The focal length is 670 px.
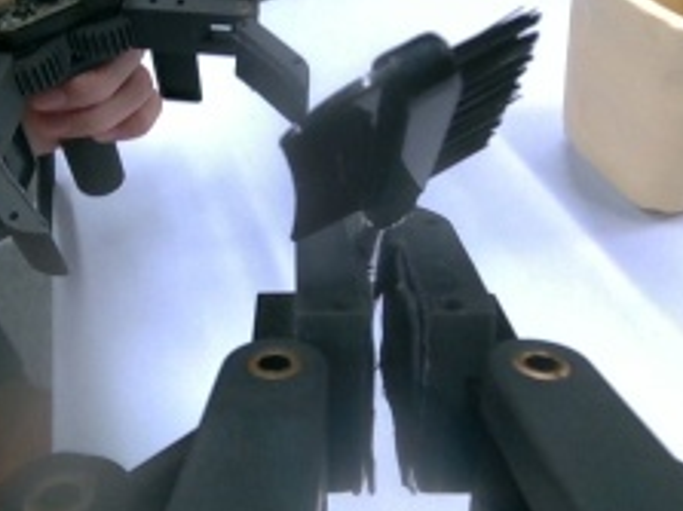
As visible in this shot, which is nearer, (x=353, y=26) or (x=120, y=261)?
(x=120, y=261)

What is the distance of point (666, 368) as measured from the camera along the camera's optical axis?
0.278m

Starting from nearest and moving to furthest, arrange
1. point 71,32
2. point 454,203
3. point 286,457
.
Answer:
point 286,457
point 71,32
point 454,203

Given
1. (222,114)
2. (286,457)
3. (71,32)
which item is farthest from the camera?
(222,114)

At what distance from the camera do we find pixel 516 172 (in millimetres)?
357

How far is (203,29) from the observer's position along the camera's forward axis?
23.5cm

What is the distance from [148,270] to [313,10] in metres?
0.248

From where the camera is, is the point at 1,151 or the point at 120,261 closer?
the point at 1,151

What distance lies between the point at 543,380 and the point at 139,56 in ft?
0.782

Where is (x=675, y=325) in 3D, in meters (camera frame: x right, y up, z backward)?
(0.140, -0.029, -0.289)

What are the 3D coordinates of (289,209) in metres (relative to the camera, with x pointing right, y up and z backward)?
(-0.030, 0.026, -0.371)

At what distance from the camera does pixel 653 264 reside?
30.8 cm

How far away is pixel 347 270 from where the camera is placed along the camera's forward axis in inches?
3.46

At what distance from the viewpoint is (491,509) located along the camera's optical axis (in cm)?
7.4

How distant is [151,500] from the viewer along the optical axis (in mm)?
61

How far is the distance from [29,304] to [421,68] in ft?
4.384

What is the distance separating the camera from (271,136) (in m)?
0.413

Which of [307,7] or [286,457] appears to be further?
[307,7]

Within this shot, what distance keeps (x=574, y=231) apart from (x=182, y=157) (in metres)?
0.238

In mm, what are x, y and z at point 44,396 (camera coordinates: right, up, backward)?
(-217, -103, -481)

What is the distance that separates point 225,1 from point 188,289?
0.164 metres

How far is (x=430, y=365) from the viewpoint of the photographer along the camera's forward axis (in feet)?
0.256

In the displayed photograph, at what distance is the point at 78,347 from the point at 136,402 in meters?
0.053
